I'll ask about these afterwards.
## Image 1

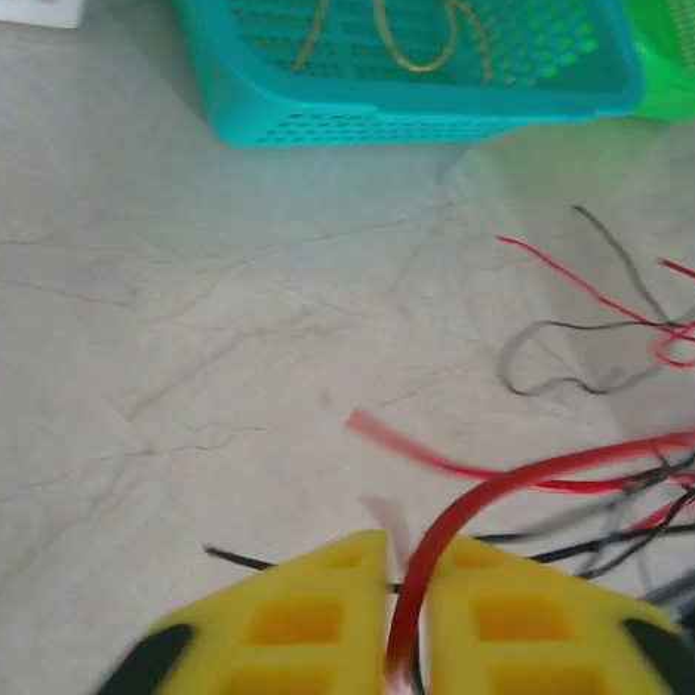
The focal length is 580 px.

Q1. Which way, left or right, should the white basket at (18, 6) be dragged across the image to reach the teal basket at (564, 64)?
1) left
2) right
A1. 2

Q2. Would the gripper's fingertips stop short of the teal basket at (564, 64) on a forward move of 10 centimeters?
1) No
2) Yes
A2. 2

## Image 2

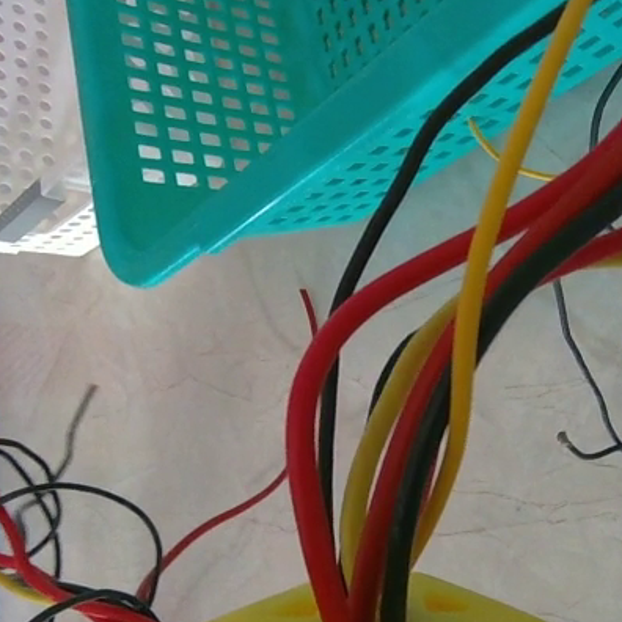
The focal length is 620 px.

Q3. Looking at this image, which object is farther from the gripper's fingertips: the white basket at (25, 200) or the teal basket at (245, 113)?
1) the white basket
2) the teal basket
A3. 1

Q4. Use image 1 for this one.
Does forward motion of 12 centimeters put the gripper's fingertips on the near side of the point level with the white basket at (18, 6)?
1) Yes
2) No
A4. 1

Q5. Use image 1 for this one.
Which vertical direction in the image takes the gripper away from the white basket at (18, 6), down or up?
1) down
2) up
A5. 1

